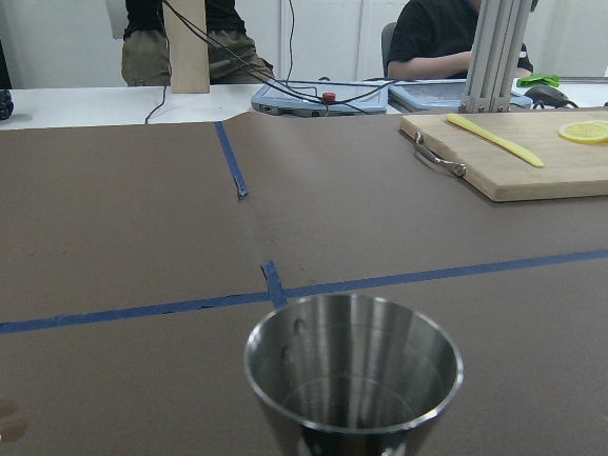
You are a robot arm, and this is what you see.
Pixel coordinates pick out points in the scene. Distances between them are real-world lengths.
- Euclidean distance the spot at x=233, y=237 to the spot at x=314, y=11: 2.33 metres
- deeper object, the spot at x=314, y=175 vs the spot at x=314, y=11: The spot at x=314, y=11
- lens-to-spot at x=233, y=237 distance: 0.39 metres
